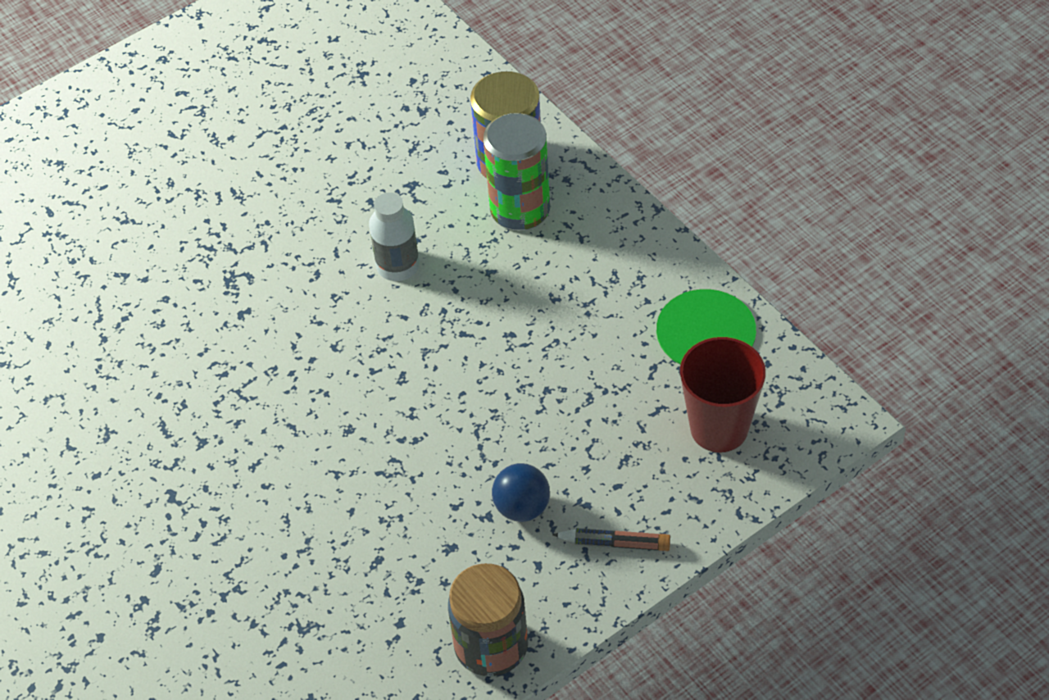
Find the real distance, not the image one, between the cup @ (721, 383) and the ball @ (520, 492).
A) 0.24 m
B) 0.44 m
A) 0.24 m

Camera distance of the point at (692, 300)?
A) 4.41 m
B) 2.06 m
C) 1.41 m
D) 3.02 m
B) 2.06 m

Which sits in front relative to the camera, the point at (905, 1) or the cup @ (721, 383)?
A) the cup @ (721, 383)
B) the point at (905, 1)
A) the cup @ (721, 383)

